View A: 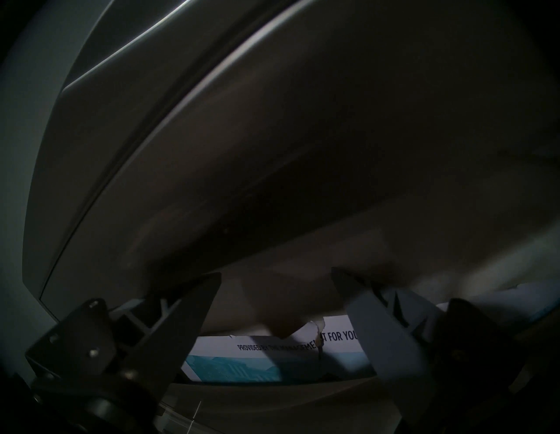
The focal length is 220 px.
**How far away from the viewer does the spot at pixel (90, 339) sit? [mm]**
48 millimetres

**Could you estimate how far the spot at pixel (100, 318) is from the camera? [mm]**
54 millimetres

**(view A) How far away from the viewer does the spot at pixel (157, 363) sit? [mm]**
67 millimetres

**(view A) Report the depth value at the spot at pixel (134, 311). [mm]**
67 millimetres

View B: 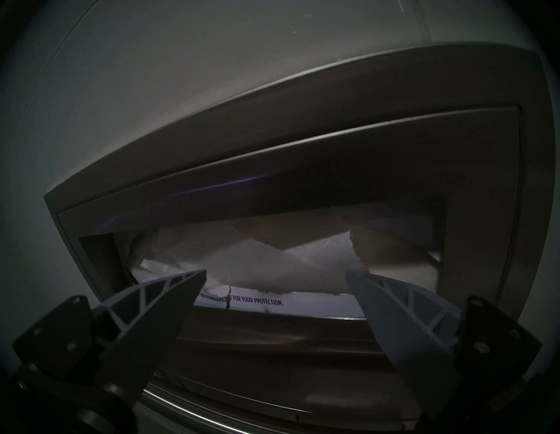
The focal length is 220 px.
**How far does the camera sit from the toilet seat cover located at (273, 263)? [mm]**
153 millimetres

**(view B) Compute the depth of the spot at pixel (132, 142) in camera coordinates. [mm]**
124 millimetres

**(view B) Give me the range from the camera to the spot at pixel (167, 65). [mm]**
102 millimetres

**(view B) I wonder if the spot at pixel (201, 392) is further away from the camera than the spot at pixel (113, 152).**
yes

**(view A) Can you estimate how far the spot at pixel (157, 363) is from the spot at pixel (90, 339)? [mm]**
28 millimetres

